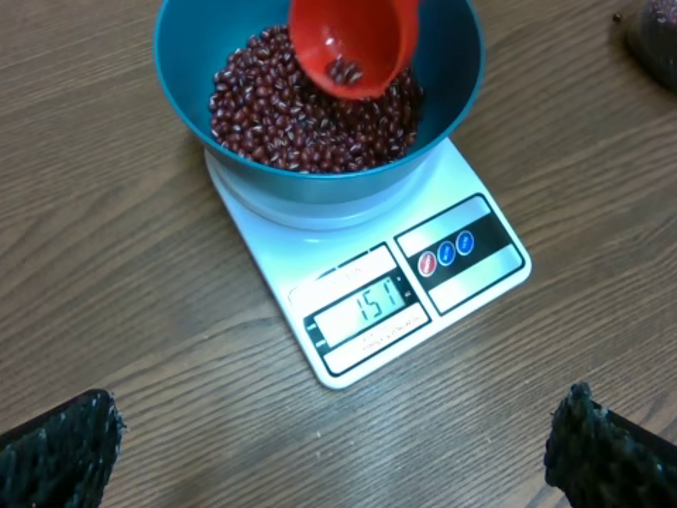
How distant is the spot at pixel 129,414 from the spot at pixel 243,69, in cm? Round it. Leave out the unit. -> 21
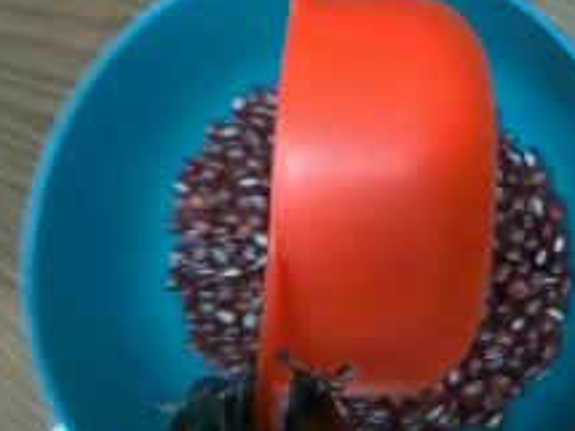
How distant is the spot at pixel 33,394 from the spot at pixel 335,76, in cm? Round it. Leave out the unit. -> 28
